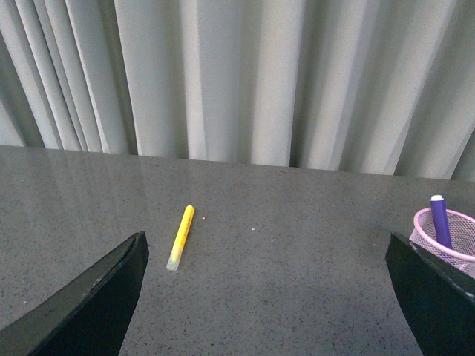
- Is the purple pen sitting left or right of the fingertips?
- Right.
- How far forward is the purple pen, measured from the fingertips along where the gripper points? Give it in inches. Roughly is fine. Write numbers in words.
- Nine inches.
